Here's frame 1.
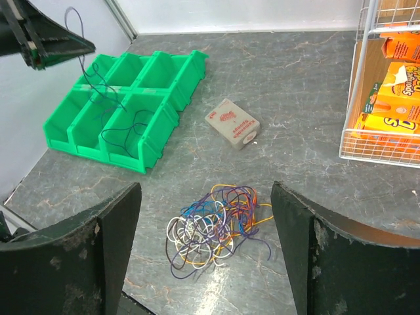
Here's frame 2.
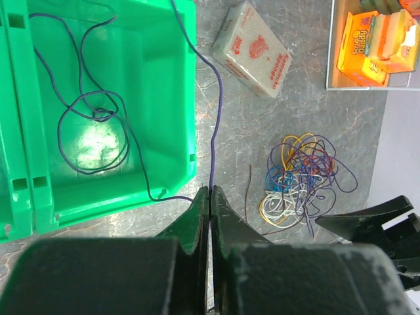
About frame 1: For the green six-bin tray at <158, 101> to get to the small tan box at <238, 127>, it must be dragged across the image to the right.
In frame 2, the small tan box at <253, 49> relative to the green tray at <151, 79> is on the right.
